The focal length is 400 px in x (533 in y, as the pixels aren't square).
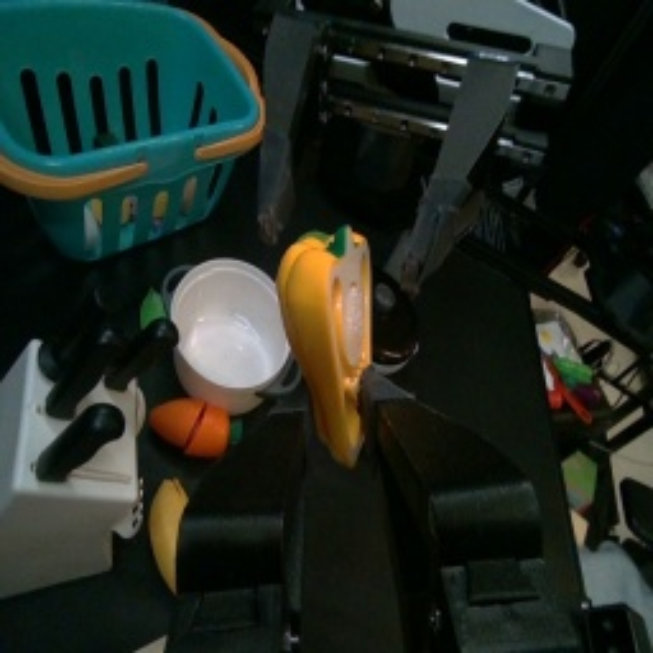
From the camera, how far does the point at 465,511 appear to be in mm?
72

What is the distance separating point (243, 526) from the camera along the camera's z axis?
0.233 ft

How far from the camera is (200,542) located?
70 millimetres

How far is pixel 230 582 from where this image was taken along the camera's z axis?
0.07 metres

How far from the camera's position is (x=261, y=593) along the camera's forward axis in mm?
70

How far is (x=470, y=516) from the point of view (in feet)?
0.23

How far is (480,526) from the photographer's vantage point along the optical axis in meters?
0.07
